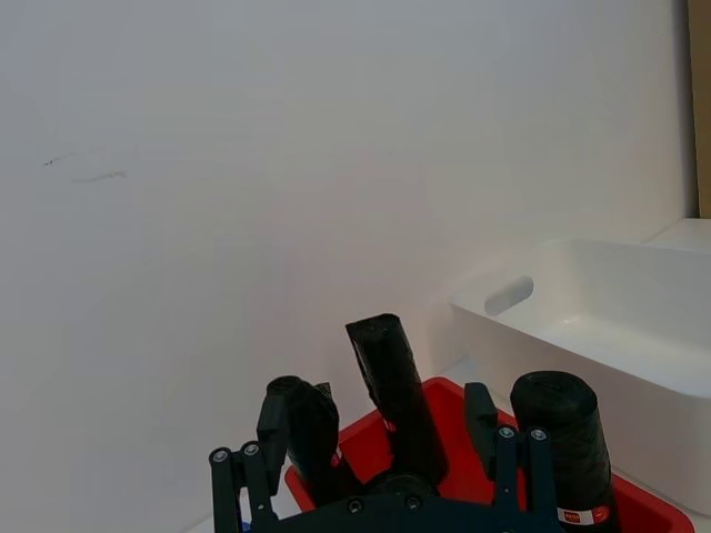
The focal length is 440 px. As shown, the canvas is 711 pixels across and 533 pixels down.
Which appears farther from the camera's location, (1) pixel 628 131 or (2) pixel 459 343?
(1) pixel 628 131

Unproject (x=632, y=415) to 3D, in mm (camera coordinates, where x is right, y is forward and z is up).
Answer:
(206, 325, -117)

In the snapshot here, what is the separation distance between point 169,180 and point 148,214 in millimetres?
36

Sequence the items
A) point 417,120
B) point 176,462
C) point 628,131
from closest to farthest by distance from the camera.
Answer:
point 176,462 < point 417,120 < point 628,131

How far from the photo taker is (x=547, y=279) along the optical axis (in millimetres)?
567

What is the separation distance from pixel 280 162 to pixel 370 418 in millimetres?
263

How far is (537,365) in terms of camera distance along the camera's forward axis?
15.31 inches

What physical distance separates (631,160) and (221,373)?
0.69 meters

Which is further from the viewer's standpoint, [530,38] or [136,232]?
[530,38]

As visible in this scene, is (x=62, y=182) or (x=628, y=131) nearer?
(x=62, y=182)

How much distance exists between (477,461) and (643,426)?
14.6 cm

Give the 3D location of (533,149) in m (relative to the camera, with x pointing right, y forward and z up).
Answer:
(0.241, 0.595, 0.151)

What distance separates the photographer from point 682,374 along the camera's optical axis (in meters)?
0.45

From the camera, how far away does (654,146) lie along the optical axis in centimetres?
71.7

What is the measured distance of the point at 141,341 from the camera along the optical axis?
1.321 ft

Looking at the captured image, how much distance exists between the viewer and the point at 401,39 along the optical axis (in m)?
0.48

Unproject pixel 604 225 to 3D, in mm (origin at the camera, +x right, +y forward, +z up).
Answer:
(388, 683, 53)

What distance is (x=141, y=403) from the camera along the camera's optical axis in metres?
0.41

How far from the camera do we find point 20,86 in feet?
1.11

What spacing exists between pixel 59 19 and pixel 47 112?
7.4cm

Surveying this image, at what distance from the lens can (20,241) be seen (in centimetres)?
35.2

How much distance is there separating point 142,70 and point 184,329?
0.23 m

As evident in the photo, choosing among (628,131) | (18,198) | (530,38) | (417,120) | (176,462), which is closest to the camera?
(18,198)
